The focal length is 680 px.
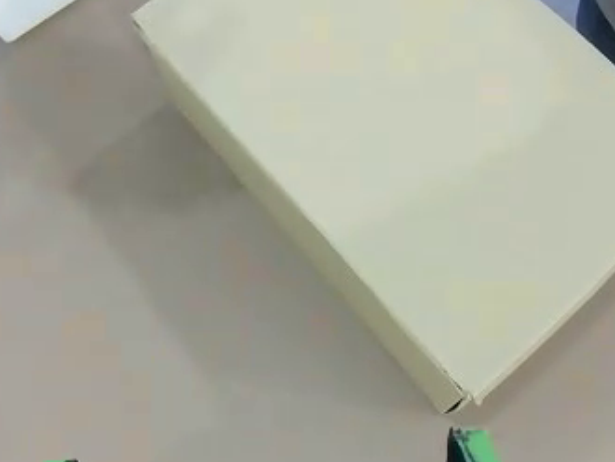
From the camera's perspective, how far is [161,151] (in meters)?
0.55

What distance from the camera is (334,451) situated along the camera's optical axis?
17.80 inches

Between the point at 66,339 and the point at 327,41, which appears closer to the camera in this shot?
the point at 327,41

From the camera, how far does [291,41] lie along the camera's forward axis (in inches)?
16.71

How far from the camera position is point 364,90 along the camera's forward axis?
40.7 centimetres

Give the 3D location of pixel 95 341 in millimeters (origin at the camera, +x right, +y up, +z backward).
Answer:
(-162, -85, -497)

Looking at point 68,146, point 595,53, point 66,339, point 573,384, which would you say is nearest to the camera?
point 595,53

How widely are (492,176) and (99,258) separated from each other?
0.31m

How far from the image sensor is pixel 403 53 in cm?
41.3

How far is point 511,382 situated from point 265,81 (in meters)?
0.27

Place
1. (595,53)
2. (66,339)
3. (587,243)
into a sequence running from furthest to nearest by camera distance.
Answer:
(66,339), (595,53), (587,243)

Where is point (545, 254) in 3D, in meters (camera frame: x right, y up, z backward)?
(0.132, -0.013, -0.361)

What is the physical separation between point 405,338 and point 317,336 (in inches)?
4.45

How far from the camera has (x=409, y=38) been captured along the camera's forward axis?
16.39 inches

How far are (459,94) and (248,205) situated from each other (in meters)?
0.20

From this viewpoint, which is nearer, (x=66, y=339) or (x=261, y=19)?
(x=261, y=19)

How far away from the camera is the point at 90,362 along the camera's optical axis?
0.49 metres

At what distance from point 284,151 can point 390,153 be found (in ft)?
0.21

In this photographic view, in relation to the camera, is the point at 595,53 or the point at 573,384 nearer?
the point at 595,53

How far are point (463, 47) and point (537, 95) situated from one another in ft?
0.18

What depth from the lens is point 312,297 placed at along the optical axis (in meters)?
0.49

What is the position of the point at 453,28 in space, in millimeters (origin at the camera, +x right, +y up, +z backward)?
(95, 130, -416)

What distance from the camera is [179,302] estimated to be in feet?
1.64
